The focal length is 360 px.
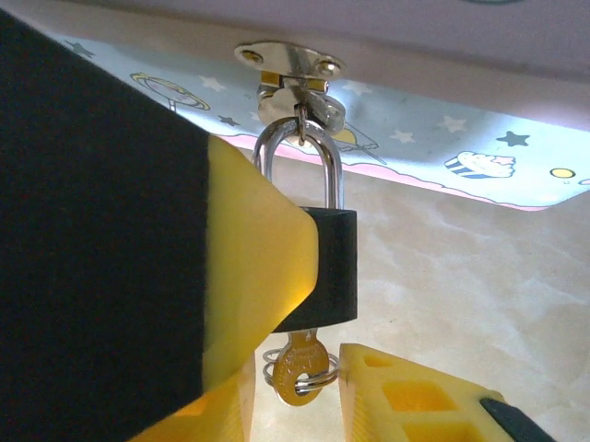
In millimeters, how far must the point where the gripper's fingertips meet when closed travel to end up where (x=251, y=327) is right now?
42

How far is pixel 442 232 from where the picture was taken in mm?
133

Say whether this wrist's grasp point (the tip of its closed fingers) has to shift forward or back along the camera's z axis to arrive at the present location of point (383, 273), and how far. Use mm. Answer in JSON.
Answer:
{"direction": "forward", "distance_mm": 38}

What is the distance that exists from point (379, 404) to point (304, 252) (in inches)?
1.21

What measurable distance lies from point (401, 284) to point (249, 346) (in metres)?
0.088

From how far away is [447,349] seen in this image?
0.413 ft

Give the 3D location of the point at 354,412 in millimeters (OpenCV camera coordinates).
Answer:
(12, 39, 74)

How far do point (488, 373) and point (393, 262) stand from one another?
4.9 centimetres

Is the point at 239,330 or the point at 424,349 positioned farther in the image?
the point at 424,349

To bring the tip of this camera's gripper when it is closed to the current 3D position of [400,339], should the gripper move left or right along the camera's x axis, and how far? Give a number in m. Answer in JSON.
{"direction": "right", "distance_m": 0.037}

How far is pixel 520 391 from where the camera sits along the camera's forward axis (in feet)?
0.400

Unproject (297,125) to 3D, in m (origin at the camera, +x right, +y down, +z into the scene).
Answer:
(0.001, -0.025, 0.093)

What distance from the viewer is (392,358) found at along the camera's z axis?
0.080 m

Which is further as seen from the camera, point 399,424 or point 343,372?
point 343,372

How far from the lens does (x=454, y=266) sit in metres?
0.130

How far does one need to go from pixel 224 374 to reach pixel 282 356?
0.148 feet

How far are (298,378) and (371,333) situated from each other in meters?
0.043

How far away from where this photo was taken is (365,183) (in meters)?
0.138

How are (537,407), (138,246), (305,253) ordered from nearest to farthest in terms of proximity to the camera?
(138,246)
(305,253)
(537,407)

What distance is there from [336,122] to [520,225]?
0.085 m

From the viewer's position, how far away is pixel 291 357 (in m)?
0.093

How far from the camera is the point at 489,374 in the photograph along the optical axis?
124mm

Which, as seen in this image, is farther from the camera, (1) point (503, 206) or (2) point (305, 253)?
(1) point (503, 206)

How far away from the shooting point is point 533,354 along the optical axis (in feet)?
0.406

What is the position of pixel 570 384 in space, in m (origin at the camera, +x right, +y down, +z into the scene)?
(0.093, 0.054, 0.121)

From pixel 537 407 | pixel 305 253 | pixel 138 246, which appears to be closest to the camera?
pixel 138 246

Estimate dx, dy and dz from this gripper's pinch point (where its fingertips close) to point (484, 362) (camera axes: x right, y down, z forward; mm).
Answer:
(65, 12, 31)
